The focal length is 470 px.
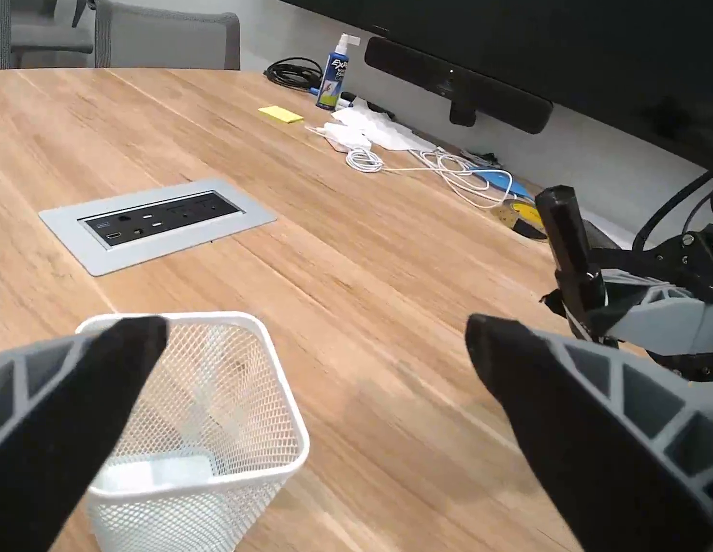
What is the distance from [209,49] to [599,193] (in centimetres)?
103.8

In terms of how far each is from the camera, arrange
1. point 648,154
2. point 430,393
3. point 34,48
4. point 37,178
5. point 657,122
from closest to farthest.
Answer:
point 430,393
point 37,178
point 657,122
point 648,154
point 34,48

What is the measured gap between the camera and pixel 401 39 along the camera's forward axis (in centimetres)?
105.3

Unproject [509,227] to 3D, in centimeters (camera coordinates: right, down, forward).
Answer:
(27.0, -8.1, 82.9)

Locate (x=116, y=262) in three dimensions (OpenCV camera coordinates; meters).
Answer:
(-0.222, -0.007, 0.419)

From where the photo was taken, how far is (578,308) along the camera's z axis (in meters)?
0.198

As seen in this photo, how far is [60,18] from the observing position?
1.894m

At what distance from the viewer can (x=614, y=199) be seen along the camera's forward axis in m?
1.048

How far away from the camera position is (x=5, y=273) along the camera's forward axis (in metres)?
0.360

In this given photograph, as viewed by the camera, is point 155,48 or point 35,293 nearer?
point 35,293

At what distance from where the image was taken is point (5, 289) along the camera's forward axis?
34.6 cm

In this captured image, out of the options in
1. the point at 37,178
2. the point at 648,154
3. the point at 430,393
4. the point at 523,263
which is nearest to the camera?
the point at 430,393

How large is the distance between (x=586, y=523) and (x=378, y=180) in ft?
2.540

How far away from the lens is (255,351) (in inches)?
9.92

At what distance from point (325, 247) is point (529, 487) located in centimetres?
32.6

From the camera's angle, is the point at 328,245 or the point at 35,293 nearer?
the point at 35,293

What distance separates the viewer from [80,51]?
1.825 metres

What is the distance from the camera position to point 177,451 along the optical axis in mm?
293

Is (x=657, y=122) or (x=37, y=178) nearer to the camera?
(x=37, y=178)

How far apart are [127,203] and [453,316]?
0.389 metres

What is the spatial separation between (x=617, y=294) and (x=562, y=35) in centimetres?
88.3

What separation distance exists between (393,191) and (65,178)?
50.3 cm

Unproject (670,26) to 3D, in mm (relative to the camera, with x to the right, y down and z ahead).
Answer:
(587, -441, 765)
